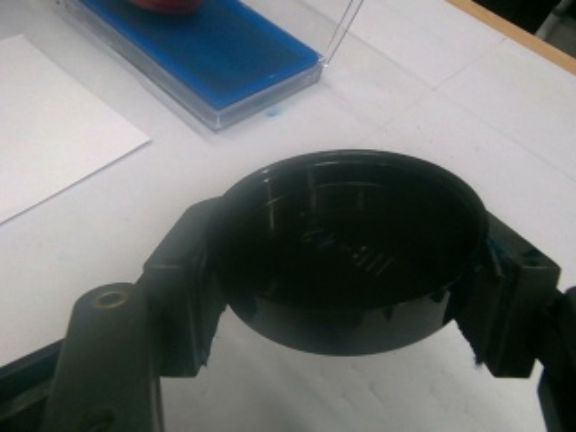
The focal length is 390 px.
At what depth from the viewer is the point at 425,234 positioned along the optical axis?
96 millimetres

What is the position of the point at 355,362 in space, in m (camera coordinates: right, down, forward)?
(0.025, 0.054, 0.144)

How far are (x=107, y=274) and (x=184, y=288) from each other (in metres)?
0.09

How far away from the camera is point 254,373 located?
0.444ft

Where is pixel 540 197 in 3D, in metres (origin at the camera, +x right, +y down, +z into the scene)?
(0.148, -0.011, 0.223)

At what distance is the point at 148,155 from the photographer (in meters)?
0.18

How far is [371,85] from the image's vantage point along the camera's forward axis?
0.850ft

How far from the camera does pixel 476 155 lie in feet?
0.77

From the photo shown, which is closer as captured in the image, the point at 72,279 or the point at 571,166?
the point at 72,279

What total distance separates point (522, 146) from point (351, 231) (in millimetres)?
210

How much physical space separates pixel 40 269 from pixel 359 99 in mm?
192

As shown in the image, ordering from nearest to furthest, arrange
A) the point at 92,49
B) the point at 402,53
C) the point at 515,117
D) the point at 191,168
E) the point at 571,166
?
the point at 191,168 → the point at 92,49 → the point at 571,166 → the point at 515,117 → the point at 402,53

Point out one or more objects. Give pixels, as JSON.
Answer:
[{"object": "black round cap", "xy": [353, 243]}]

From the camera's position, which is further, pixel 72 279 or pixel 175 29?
pixel 175 29

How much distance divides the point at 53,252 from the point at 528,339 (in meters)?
0.15

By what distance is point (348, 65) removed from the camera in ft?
0.88

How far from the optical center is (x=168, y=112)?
206 mm

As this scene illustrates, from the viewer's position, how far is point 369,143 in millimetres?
222
